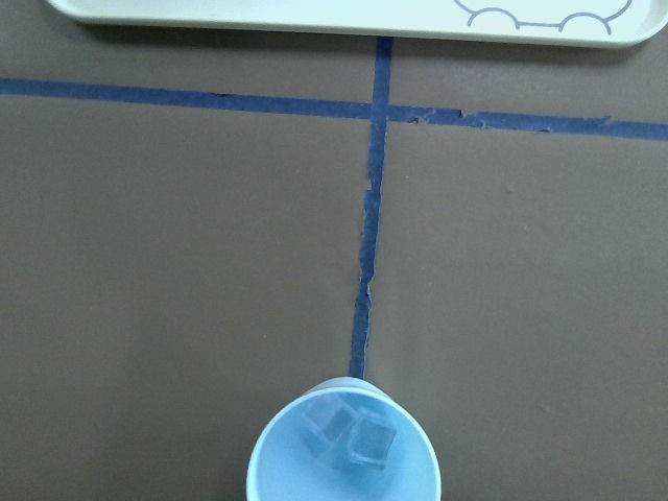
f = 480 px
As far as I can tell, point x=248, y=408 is 274 millimeters from the camera.
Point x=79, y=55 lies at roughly 294 millimeters from the camera.
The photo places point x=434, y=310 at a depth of 276 millimeters.
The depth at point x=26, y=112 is 292 millimeters.
